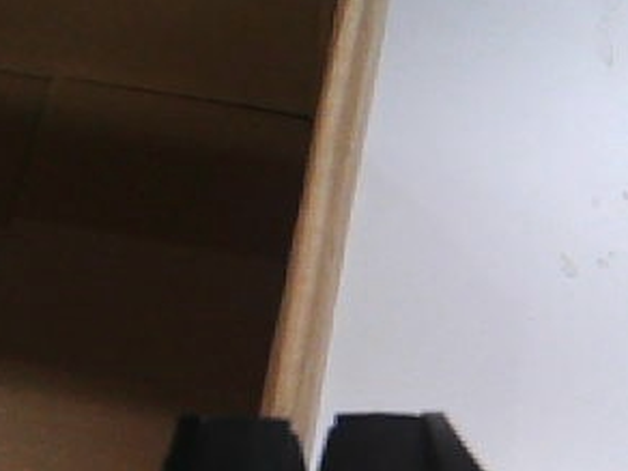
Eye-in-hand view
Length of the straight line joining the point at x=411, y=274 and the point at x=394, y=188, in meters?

0.044 meters

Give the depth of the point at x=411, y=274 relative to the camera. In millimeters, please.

494 millimeters

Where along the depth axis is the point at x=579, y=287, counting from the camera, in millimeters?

496 millimeters

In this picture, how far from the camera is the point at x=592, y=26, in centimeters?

54.7 centimeters

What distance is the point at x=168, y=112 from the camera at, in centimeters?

46.4 centimeters

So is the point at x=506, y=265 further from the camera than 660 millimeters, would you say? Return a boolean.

False

